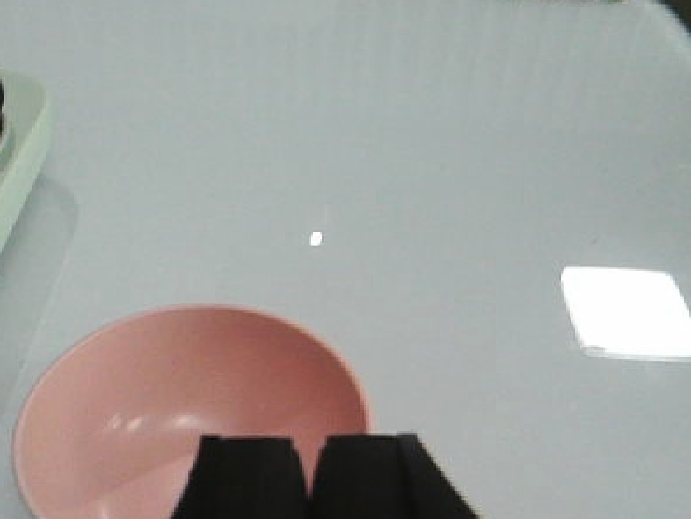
Query: Estimate how far from the lens the point at (57, 134) is.
Result: about 60.4 centimetres
Query: Of the point at (429, 463) and the point at (113, 352), which is a longer way from the camera?
Result: the point at (113, 352)
Query: how far between the point at (113, 352) and the point at (394, 69)
Result: about 43.7 centimetres
Query: distance from camera to the point at (465, 482)?
Result: about 39.2 centimetres
Query: How far is the point at (538, 155) from where the picture was taken?
Result: about 63.5 centimetres
